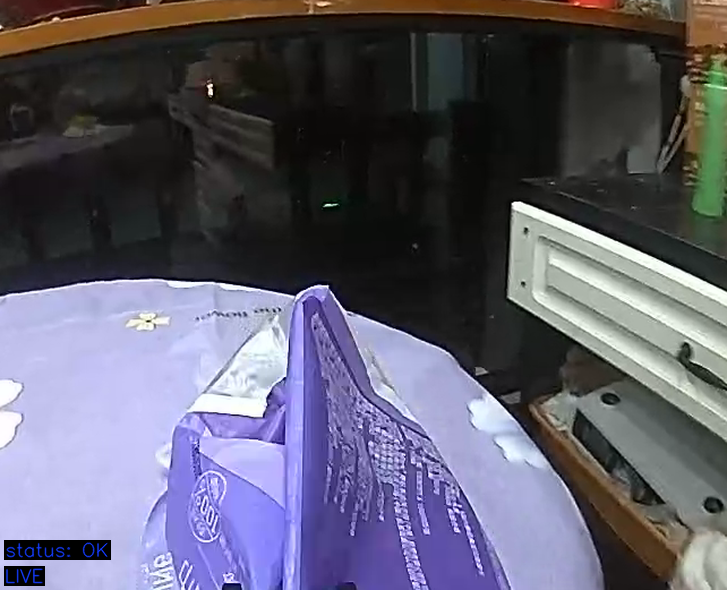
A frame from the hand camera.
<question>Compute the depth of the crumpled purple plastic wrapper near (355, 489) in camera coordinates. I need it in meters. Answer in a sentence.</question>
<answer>From where the picture was taken, the crumpled purple plastic wrapper near (355, 489) is about 0.13 m away.</answer>
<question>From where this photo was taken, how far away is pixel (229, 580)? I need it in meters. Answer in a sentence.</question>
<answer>In this image, the depth of pixel (229, 580) is roughly 0.12 m.</answer>
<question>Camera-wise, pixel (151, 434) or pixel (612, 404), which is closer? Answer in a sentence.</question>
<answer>Of pixel (612, 404) and pixel (151, 434), the one nearer the lens is pixel (151, 434).</answer>
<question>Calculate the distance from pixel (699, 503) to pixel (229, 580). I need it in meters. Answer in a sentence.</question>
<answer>Measured in 3D, the distance from pixel (699, 503) to pixel (229, 580) is 0.81 m.</answer>
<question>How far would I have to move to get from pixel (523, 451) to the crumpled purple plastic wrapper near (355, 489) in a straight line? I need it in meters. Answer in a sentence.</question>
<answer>distance from pixel (523, 451) to the crumpled purple plastic wrapper near (355, 489) is roughly 0.28 m</answer>
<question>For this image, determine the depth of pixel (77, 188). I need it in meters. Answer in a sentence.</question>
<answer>Along the camera's viewing axis, pixel (77, 188) is 1.75 m out.</answer>
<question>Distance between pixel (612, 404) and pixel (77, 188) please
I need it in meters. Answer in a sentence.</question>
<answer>Measured in 3D, the distance from pixel (612, 404) to pixel (77, 188) is 1.44 m.</answer>
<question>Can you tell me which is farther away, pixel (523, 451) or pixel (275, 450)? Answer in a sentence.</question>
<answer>Given pixel (523, 451) and pixel (275, 450), the farther one from the lens is pixel (523, 451).</answer>
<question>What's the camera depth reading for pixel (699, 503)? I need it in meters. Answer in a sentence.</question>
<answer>Measured from the camera, pixel (699, 503) is 0.77 m away.</answer>
